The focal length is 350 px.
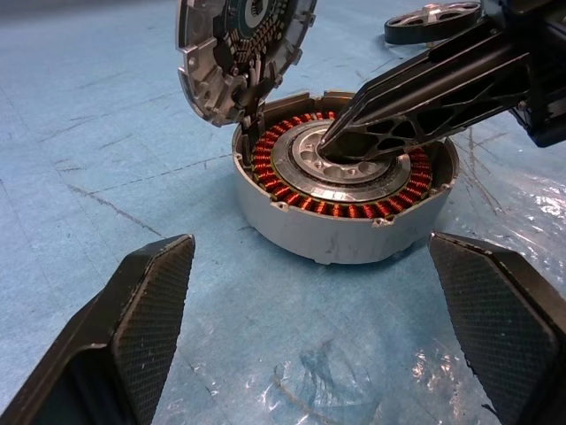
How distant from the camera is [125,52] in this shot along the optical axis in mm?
296

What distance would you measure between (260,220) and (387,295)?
2.21 inches

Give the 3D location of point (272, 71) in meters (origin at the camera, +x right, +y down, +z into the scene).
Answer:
(-0.004, -0.064, 0.154)

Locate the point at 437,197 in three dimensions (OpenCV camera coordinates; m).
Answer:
(0.058, -0.006, 0.129)

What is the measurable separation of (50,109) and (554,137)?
27.2cm

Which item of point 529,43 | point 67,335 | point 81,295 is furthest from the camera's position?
point 81,295

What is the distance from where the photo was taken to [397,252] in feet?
0.481

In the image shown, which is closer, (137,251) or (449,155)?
(137,251)

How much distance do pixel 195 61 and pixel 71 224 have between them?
0.314 ft

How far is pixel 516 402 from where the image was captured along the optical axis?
0.066 metres

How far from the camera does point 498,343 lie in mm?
72

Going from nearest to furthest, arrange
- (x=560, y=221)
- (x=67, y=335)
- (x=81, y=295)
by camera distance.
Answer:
1. (x=67, y=335)
2. (x=81, y=295)
3. (x=560, y=221)

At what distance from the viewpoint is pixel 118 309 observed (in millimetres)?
65

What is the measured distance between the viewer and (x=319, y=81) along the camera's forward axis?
26.2 cm

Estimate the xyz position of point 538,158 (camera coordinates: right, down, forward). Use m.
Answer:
(0.146, -0.032, 0.197)

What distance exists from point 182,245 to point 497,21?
121 millimetres

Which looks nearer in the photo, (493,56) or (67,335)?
(67,335)

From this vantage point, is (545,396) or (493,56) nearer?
(545,396)

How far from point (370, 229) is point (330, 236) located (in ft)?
0.046

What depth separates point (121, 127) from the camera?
212 millimetres

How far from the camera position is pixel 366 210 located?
0.408 feet

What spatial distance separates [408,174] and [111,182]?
141 mm

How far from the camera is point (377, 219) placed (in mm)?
121
